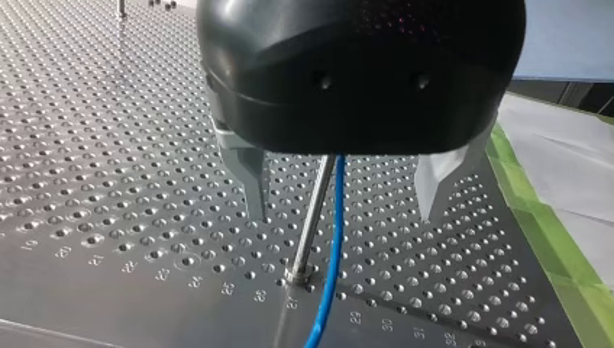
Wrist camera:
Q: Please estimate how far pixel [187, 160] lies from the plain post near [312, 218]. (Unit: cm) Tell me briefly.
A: The distance separating pixel [187, 160] and the plain post near [312, 218] is roughly 16.8 cm.
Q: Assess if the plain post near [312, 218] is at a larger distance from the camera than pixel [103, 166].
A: no
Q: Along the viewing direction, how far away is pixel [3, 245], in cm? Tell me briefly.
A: Looking through the camera, pixel [3, 245] is about 25.7 cm away.
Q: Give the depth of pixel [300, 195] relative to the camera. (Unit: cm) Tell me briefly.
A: The z-distance from the camera to pixel [300, 195] is 37.0 cm.
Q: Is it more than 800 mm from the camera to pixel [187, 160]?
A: no
